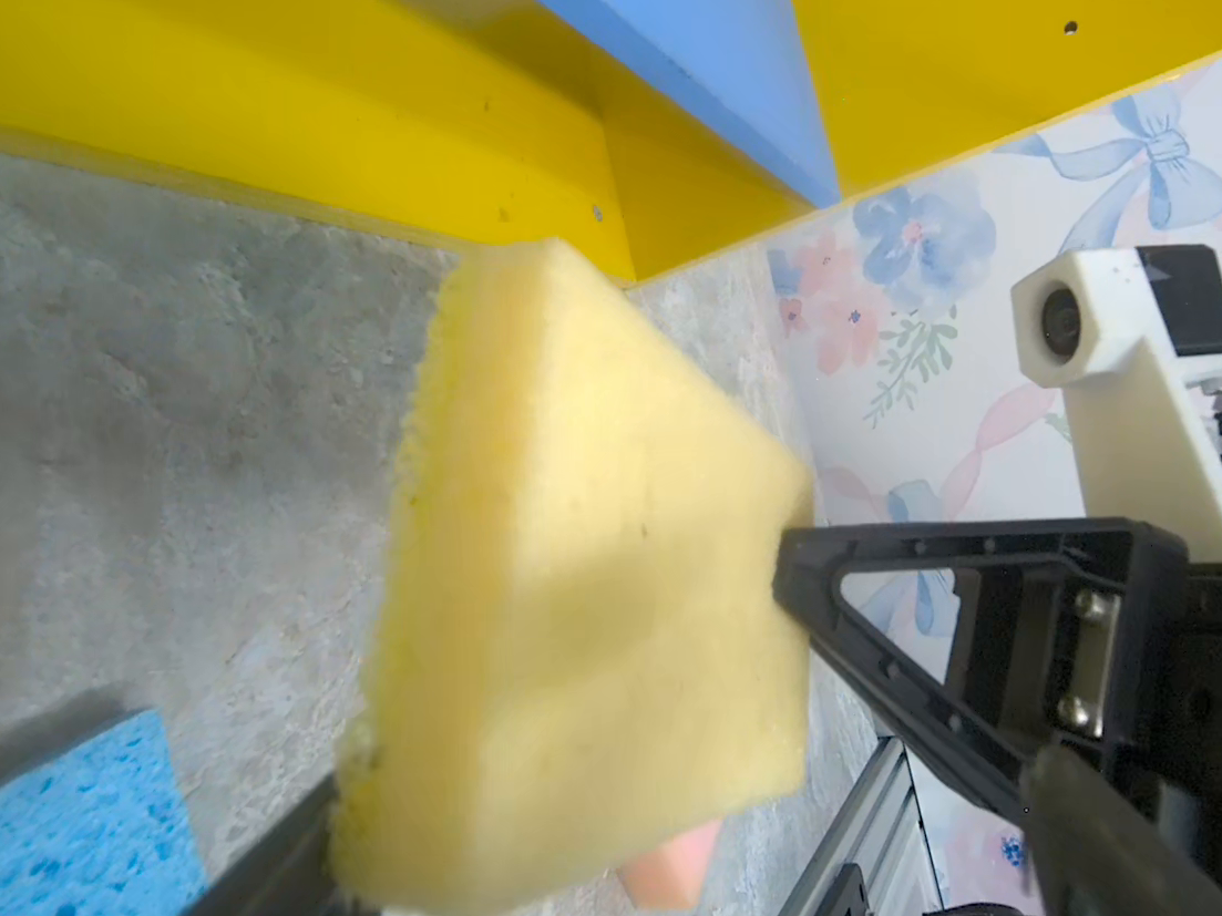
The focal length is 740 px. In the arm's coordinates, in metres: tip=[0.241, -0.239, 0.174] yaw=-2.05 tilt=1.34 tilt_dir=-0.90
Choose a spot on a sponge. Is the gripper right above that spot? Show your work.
Sponge: at (589, 657)
Going straight down, the gripper lands at: (65, 863)
Offset right in the image: about -0.013 m (measured in the arm's xy plane; from this camera angle, the point appears right of the landing spot)
Offset up in the image: about 0.014 m
Image right, in the arm's axes = (cos(yaw), sin(yaw)) = (cos(-2.05), sin(-2.05)) = (-0.461, -0.887)
Image up, in the arm's axes = (-sin(yaw), cos(yaw)) = (0.887, -0.461)
Move = offset right * image right + offset up * image up = -0.013 * (-0.461, -0.887) + 0.014 * (0.887, -0.461) = (0.018, 0.005) m
New position = tip + move = (0.241, -0.239) + (0.018, 0.005) = (0.259, -0.234) m
Distance to move = sqrt(0.018^2 + 0.005^2) = 0.019 m
Lined up (within 0.02 m)? 0.019 < 0.02, so yes
